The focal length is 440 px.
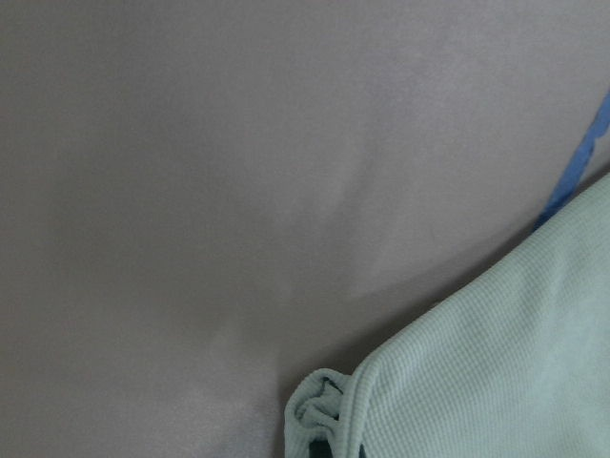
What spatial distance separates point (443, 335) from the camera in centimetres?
17.5

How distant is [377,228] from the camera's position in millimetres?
175

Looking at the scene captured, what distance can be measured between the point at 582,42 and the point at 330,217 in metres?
0.139

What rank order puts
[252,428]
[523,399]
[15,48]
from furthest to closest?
[523,399] → [252,428] → [15,48]

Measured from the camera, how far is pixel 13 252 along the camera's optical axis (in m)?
0.142

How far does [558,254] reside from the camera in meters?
0.193

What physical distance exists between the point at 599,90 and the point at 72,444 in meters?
0.256

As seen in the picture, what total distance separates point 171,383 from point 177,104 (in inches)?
3.87

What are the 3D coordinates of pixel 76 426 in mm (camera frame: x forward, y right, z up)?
(152, -79, -67)

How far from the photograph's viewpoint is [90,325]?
0.493 feet

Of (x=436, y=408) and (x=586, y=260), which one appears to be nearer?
(x=436, y=408)

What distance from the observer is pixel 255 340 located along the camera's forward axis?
0.543ft

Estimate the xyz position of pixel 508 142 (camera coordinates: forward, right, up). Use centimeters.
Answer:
(18.8, 8.6, 3.8)

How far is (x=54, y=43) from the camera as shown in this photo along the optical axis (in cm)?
14.1

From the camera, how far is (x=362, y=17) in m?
0.166

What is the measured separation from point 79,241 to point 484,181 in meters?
0.157

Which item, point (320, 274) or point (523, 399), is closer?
point (320, 274)

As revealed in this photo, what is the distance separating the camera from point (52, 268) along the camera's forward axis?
146 mm

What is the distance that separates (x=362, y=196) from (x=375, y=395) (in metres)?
0.074

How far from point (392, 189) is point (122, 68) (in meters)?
0.106

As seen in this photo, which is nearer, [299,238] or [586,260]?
[299,238]

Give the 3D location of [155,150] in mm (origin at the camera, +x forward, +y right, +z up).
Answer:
(151, -51, 28)

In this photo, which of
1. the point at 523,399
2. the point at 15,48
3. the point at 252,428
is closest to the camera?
the point at 15,48
